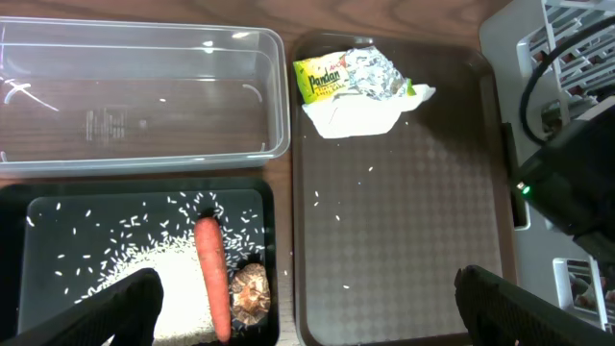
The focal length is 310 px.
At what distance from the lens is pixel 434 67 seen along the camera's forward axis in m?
0.451

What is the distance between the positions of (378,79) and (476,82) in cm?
17.3

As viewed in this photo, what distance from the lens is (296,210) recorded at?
0.376 m

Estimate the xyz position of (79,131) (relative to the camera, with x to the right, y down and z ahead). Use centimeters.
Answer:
(-25.9, -4.7, 34.8)

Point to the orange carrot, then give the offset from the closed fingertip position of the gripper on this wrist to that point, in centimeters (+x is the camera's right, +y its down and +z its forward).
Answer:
[212,274], offset (-10.1, 7.3, 23.2)

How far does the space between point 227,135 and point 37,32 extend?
7.69 inches

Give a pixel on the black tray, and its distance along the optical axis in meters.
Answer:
(58, 211), 0.330 meters

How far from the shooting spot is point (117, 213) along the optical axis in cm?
34.1

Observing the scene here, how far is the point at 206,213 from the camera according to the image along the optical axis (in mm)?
359

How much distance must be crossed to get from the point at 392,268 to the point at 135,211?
1.020 ft

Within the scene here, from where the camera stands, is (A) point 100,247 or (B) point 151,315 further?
(A) point 100,247

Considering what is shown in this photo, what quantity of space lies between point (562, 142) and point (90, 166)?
365mm

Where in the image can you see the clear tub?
(144, 96)

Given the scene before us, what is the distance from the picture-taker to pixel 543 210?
22.5 centimetres

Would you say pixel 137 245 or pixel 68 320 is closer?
pixel 68 320

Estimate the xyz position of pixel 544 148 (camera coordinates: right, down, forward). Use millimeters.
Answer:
(166, -17, 219)

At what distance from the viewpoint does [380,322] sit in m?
0.377

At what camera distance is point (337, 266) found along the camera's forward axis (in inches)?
14.86

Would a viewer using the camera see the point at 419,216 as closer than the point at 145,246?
No

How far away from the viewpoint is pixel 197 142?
0.372 meters
